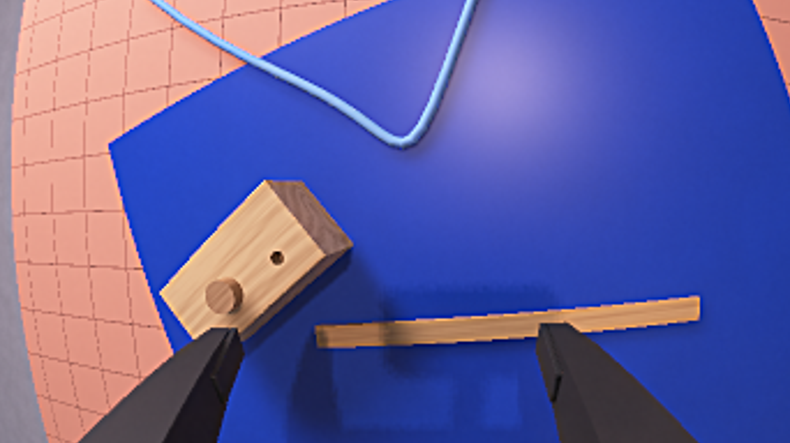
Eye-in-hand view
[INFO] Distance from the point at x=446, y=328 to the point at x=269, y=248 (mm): 86
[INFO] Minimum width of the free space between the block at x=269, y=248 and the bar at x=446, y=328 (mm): 17
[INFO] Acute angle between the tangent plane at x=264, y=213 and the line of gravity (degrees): 90
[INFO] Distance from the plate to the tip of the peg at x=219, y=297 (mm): 8
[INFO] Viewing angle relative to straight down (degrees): 11
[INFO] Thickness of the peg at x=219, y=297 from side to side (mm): 14
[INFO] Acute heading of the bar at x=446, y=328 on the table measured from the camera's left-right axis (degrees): 6
